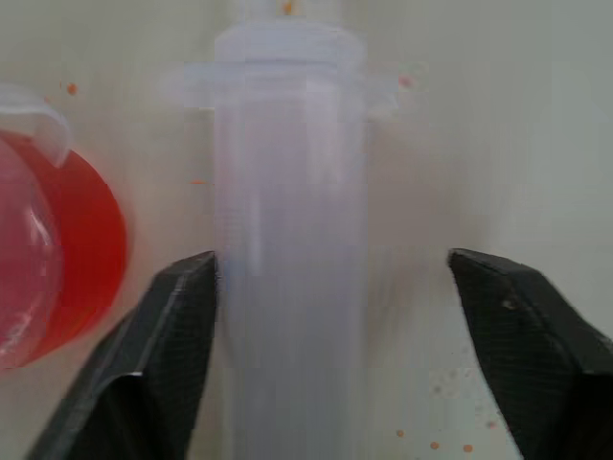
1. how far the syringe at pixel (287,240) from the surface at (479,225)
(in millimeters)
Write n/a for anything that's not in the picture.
54 mm
